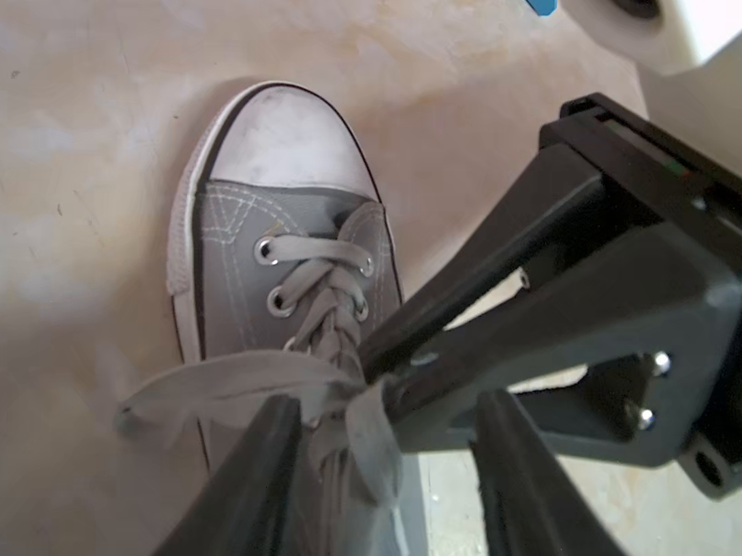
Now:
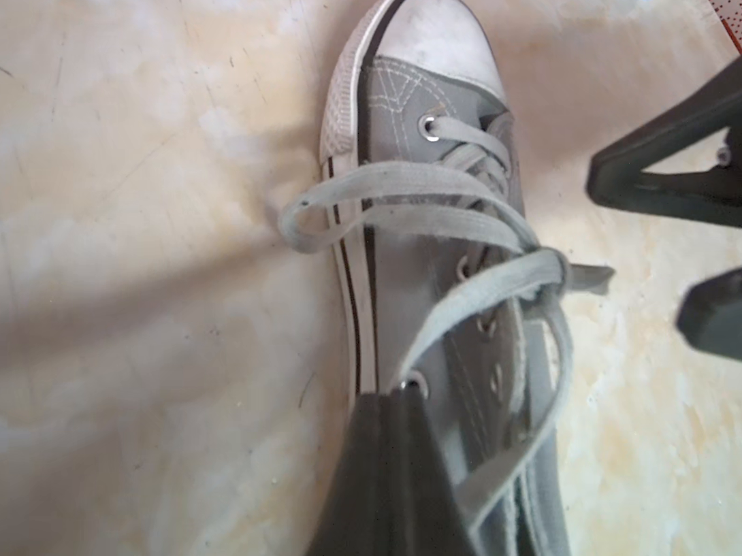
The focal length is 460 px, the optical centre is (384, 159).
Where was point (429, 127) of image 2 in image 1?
[266, 251]
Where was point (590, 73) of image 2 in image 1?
[489, 109]
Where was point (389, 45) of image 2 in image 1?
[222, 166]
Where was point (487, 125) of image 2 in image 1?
[340, 225]
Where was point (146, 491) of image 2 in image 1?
out of view
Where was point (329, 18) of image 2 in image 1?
[180, 128]
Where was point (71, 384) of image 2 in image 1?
out of view
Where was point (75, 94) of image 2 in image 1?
out of view
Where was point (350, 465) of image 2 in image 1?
on the gripper
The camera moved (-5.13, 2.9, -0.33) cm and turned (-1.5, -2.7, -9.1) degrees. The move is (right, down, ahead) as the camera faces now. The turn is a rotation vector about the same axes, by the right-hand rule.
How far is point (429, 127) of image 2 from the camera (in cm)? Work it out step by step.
Match in image 1: (266, 251)
Lens distortion: small
With the camera's turn undone = (266, 251) rotated by (1.5, 2.7, 9.1) degrees = (277, 220)
Parallax in x = 277 − 429 = -152 px
Pixels from centre = 277 − 384 = -107 px
Depth = (focal length × move right − pixels from centre × move ahead) / parallax = (460 × (-5.13) − (-107) × (-0.33)) / (-152) = (-2359.8 − 35.31) / (-152) = -2395.11 / (-152) = 15.8 cm
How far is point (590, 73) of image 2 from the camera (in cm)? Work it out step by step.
Match in image 1: (489, 109)
Lens distortion: small
With the camera's turn undone = (489, 109) rotated by (1.5, 2.7, 9.1) degrees = (520, 115)
Parallax in x = 520 − 590 = -70 px
Pixels from centre = 520 − 384 = 136 px
Depth = (focal length × move right − pixels from centre × move ahead) / parallax = (460 × (-5.13) − 136 × (-0.33)) / (-70) = (-2359.8 − (-44.88)) / (-70) = -2314.92 / (-70) = 33.1 cm
